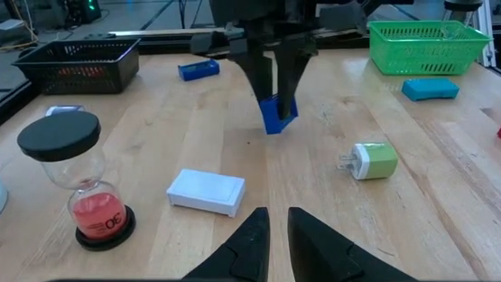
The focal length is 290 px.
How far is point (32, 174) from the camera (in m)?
0.30
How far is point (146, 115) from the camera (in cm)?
38.9
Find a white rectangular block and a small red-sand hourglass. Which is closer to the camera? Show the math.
White rectangular block: pixel (206, 192), depth ~ 24.9 cm
Small red-sand hourglass: pixel (84, 181), depth ~ 19.9 cm
Comparison: 19.9 < 24.9
Closer: small red-sand hourglass
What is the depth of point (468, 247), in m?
0.22
